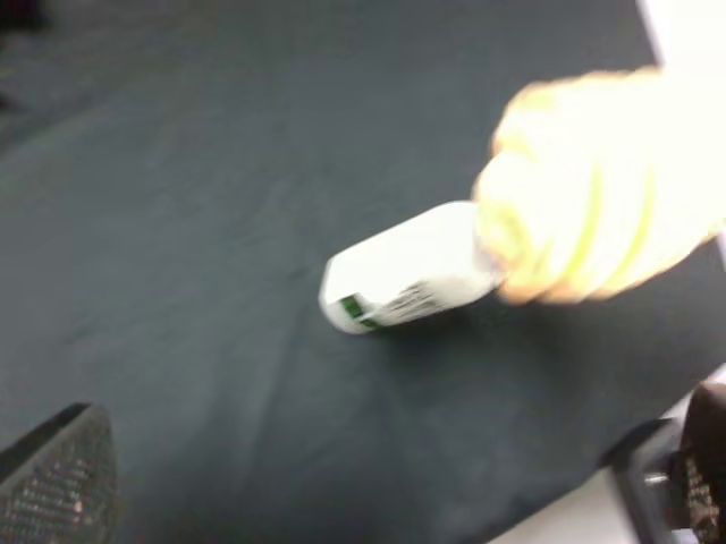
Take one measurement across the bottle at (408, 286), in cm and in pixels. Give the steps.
Real span ~ 5.0 cm
Endpoints: (387, 230), (421, 318)
Apparent span = sqrt((421 - 387)**2 + (318 - 230)**2) = 94 px
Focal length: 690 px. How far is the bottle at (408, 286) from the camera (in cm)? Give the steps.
Distance from the camera = focal length * real span / apparent span = 690 * 5.0 / 94 = 36.7 cm
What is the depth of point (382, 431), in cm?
45.8
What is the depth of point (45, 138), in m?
0.370
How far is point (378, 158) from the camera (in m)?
0.519
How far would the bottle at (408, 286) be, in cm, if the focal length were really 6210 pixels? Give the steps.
Distance from the camera = focal length * real span / apparent span = 6210 * 5.0 / 94 = 330.3 cm
